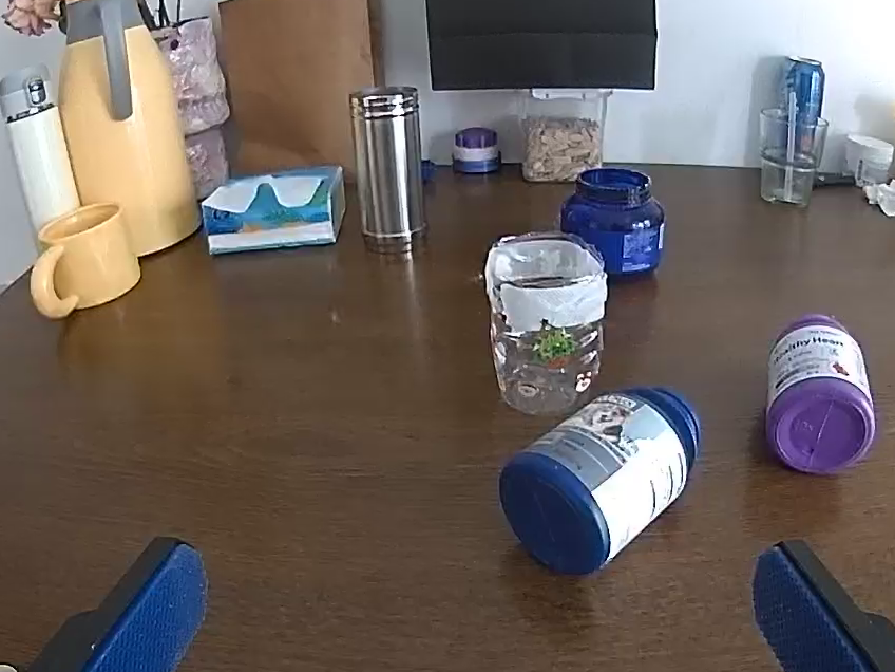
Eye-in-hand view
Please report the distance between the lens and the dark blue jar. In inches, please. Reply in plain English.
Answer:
The estimated depth of the dark blue jar from the camera is 19.6in.
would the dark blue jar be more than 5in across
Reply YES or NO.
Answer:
NO.
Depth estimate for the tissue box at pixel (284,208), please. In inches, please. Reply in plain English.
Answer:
Along the camera's viewing axis, the tissue box at pixel (284,208) is 23.1in out.
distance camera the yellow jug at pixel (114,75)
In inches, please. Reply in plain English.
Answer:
From where the picture was taken, the yellow jug at pixel (114,75) is about 19.8in away.
